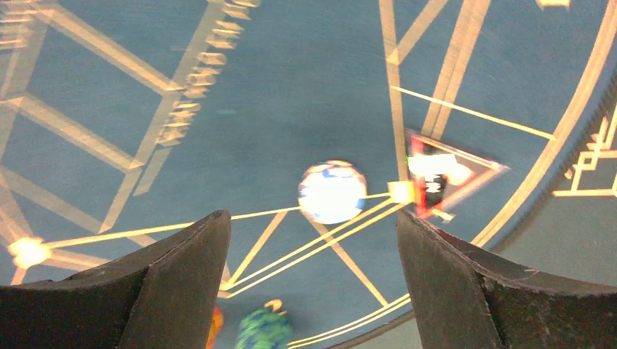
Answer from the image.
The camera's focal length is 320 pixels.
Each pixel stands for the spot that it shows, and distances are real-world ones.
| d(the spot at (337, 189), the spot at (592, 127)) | 17 centimeters. |
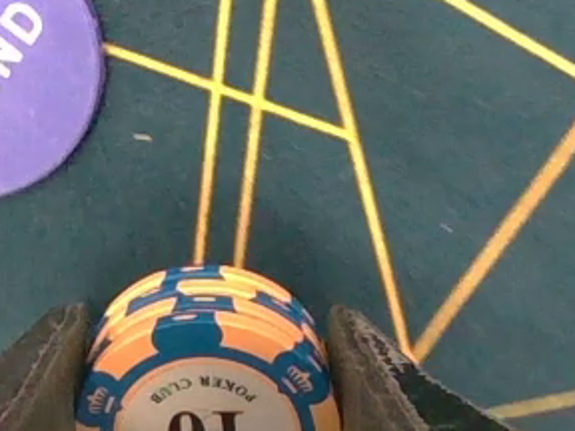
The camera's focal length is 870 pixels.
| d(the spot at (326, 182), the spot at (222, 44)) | 3 centimeters. |
